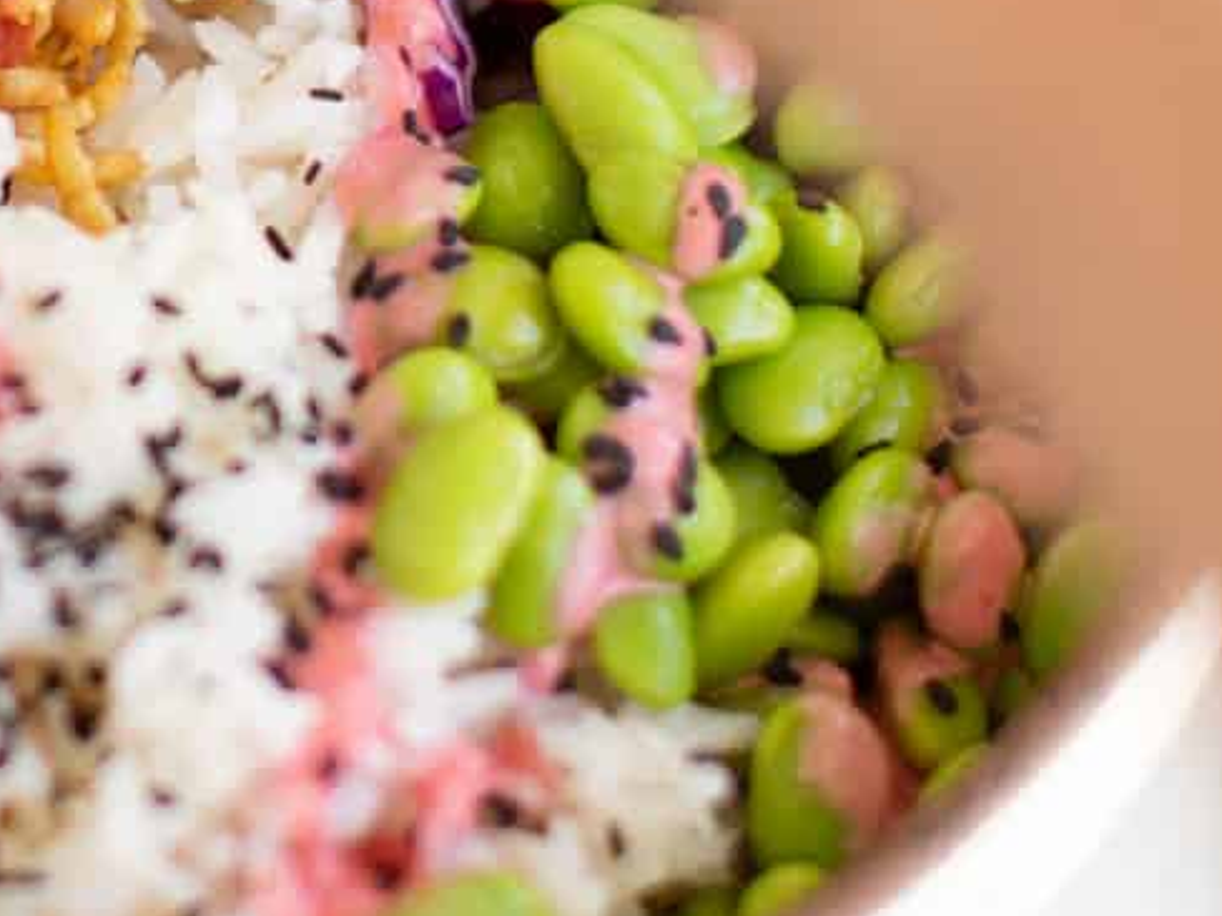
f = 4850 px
true width of the green edamame bean near <457, 505>:
1 centimeter.
